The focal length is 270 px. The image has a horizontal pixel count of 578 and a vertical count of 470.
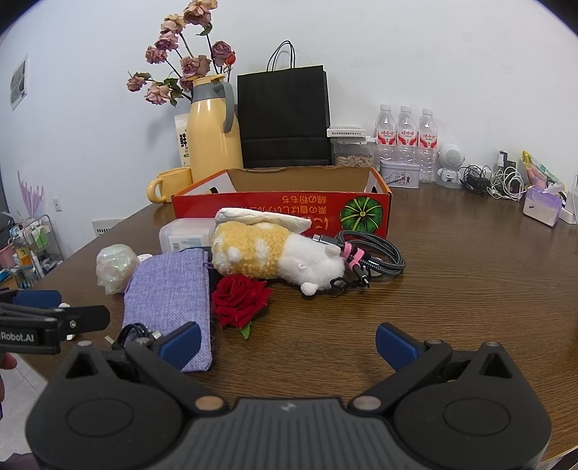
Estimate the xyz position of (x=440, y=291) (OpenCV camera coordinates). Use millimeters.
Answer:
(167, 34, 264)

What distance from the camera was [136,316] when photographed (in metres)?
0.221

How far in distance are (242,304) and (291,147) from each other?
576 mm

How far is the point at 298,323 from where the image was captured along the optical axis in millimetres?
242

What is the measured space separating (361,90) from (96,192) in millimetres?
1263

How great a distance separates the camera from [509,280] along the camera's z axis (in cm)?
26.5

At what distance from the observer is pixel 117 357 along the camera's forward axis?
2.99 inches

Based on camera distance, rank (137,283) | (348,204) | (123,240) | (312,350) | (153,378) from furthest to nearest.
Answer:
(123,240)
(348,204)
(137,283)
(312,350)
(153,378)

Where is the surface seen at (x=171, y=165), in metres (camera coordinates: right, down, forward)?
(-0.454, -0.364, 0.917)

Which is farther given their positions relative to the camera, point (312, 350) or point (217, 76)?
point (217, 76)

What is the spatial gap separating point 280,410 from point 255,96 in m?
0.776

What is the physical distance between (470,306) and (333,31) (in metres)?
0.810

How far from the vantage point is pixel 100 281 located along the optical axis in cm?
27.2

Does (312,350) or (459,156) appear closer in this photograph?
(312,350)

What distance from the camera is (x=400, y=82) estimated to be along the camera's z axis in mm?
616

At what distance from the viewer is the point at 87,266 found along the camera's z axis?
0.369 m

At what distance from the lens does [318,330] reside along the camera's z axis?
0.232 m

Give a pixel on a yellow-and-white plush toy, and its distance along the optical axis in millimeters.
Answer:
(275, 255), 267 millimeters
